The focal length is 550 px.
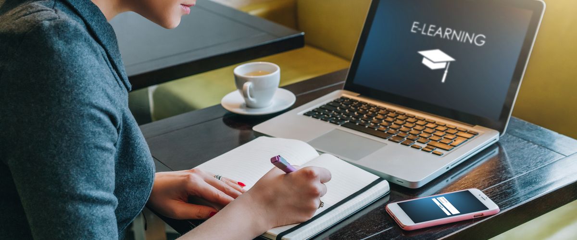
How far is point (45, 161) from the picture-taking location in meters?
0.54

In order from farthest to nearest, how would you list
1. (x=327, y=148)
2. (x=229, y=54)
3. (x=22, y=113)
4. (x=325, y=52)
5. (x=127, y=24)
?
(x=325, y=52), (x=127, y=24), (x=229, y=54), (x=327, y=148), (x=22, y=113)

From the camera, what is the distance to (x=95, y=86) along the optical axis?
568mm

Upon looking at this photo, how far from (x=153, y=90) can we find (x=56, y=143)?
188 centimetres

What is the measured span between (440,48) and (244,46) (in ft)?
1.94

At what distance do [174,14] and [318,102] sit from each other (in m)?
0.48

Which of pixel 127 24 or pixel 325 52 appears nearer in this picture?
pixel 127 24

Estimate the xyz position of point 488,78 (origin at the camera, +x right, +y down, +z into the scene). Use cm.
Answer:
(37, -8, 101)

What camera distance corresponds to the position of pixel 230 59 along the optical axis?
147 centimetres

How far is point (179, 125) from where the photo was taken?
1112 mm

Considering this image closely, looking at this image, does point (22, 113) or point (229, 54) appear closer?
point (22, 113)

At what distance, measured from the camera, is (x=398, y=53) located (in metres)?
1.13

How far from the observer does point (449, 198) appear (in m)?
0.78

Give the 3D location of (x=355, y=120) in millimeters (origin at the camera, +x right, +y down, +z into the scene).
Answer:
(127, 0, 1053)

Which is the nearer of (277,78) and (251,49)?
(277,78)

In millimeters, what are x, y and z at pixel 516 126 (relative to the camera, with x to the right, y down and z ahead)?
(433, 11, 1043)

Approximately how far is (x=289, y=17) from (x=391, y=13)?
1.42 m

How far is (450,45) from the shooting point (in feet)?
3.47

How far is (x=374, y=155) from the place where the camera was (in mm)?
910

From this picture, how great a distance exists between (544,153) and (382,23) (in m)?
0.42

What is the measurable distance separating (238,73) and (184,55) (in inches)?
13.4

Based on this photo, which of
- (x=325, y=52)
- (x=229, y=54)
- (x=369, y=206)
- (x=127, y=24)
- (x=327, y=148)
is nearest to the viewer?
(x=369, y=206)

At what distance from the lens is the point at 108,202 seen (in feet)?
1.93
